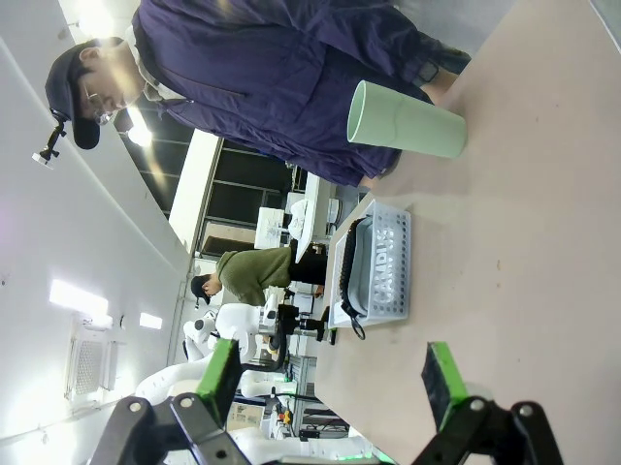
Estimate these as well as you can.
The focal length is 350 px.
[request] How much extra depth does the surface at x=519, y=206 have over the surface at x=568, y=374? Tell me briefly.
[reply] Approximately 10.3 cm.
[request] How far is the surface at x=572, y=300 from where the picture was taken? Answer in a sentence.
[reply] It's roughly 24.1 cm from the lens.
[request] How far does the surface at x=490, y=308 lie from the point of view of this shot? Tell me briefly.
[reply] Around 36.4 cm.
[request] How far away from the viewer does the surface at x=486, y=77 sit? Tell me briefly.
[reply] 40.2 cm.
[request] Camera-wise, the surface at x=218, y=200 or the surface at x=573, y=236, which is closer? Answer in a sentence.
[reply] The surface at x=573, y=236 is closer.
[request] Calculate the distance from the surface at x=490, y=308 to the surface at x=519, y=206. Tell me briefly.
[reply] About 12.0 cm apart.
